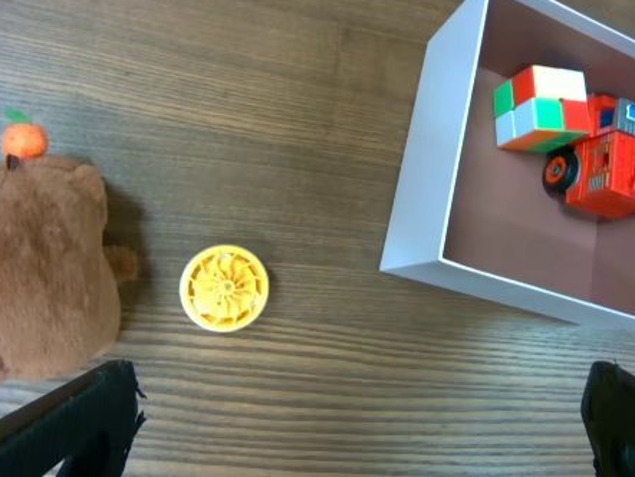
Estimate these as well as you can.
Question: Turning the photo 90 degrees so its right edge becomes the bottom, would the yellow disc be below or above the gripper?
Answer: above

Question: Scanning the image column by column from right to left, which do you reach first, the colour-tiled cube located at x=539, y=101 or the yellow disc?
Answer: the colour-tiled cube

Question: If the brown plush toy located at x=19, y=273 tows the colour-tiled cube located at x=539, y=101 behind it, which way is the pair heading in the image, right or left?
Answer: left

Question: If the red toy located at x=602, y=168 tows the brown plush toy located at x=19, y=273 behind it, which way is the pair heading in the image, right or left?
Answer: right

